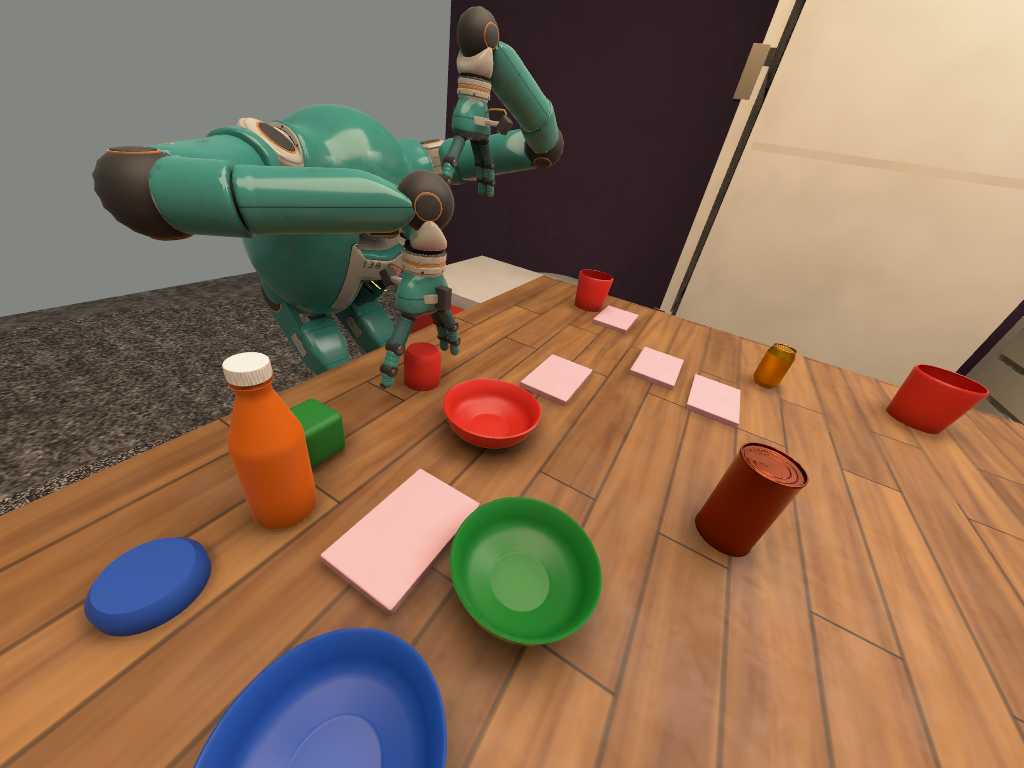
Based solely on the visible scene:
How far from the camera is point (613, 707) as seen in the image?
29.5cm

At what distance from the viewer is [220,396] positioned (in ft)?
5.470

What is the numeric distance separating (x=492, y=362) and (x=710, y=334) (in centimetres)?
67.1

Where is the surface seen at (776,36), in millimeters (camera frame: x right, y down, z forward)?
(916, -1204, 1286)

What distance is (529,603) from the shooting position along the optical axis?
34.5 cm

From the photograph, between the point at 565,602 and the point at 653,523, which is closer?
the point at 565,602

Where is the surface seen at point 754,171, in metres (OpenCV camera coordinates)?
(0.939, -0.823, 1.437)

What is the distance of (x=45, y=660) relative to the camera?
26.8 cm

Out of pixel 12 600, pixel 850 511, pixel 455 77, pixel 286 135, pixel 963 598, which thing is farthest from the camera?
pixel 455 77

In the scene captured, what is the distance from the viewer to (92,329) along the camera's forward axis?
6.390 ft

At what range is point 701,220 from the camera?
161.1 centimetres

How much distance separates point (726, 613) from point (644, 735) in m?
0.150

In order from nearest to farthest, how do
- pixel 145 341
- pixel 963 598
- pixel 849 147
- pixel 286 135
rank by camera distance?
pixel 963 598 → pixel 286 135 → pixel 849 147 → pixel 145 341

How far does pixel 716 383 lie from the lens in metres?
0.762

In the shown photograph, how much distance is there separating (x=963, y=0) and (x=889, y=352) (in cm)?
107.1

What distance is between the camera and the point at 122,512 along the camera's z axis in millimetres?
367

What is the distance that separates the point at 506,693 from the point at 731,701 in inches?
7.48

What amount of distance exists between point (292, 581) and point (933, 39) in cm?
205.6

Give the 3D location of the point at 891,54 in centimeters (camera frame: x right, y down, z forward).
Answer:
(119.0, -103.3, 116.4)

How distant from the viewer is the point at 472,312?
910 millimetres

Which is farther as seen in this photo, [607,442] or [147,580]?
[607,442]

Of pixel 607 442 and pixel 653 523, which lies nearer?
pixel 653 523

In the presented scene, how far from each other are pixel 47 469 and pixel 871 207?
9.793 feet
